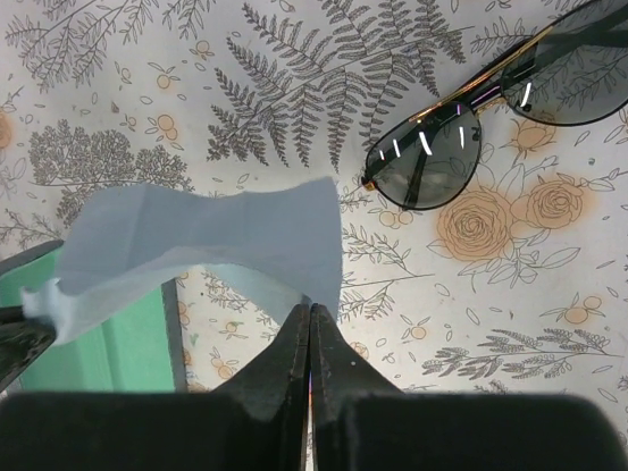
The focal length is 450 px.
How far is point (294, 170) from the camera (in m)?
0.27
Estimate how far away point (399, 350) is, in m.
0.29
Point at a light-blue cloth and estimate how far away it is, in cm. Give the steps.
Pixel: (271, 243)
Edges: (56, 268), (339, 242)
Apparent size = sqrt((339 - 56)**2 + (268 - 242)**2) = 284 px
Physical size ~ 10.7 cm
Distance = focal length * physical size / apparent size = 450 * 10.7 / 284 = 17.0 cm
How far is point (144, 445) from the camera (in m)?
0.03
